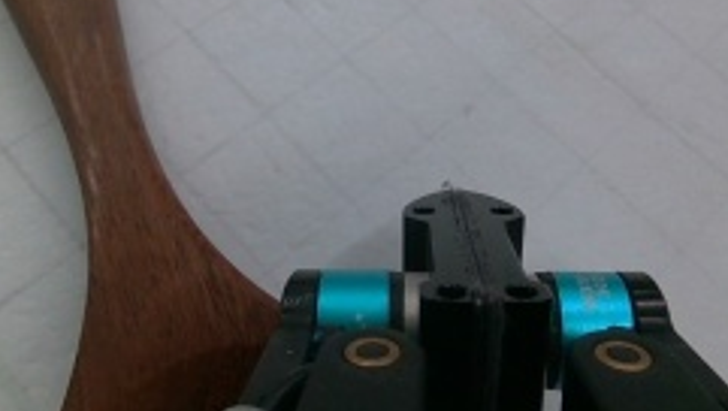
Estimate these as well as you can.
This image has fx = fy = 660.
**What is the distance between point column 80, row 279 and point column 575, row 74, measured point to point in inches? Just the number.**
4

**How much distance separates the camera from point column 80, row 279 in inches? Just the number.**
4

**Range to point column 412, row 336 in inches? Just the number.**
3

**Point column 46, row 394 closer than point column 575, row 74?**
yep

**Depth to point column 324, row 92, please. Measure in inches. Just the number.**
5

